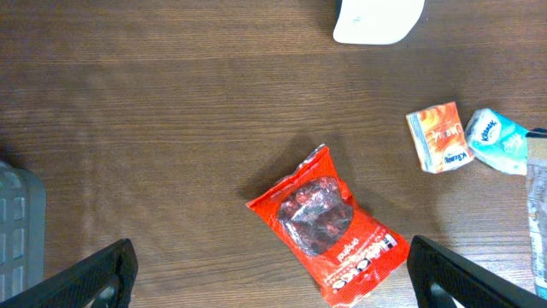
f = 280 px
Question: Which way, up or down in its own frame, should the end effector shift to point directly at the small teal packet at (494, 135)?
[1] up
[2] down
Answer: 2

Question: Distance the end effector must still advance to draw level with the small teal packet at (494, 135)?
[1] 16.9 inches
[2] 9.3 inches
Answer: 2

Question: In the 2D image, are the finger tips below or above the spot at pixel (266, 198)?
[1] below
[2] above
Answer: 1

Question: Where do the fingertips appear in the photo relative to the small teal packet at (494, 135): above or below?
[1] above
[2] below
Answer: 2

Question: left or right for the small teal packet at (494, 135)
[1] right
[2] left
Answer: 1

